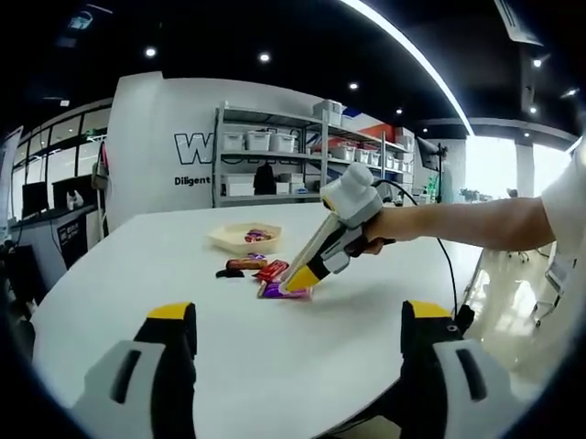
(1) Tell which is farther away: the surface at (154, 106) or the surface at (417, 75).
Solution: the surface at (417, 75)
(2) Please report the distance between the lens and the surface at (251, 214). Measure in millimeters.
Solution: 962 mm
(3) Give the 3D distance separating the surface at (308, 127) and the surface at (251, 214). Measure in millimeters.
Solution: 2579 mm
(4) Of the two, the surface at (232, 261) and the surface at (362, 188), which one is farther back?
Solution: the surface at (232, 261)
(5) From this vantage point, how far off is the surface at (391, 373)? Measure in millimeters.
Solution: 137 mm
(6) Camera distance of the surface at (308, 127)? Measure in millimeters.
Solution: 2998 mm
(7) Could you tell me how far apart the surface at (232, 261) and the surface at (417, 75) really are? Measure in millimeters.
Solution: 4208 mm
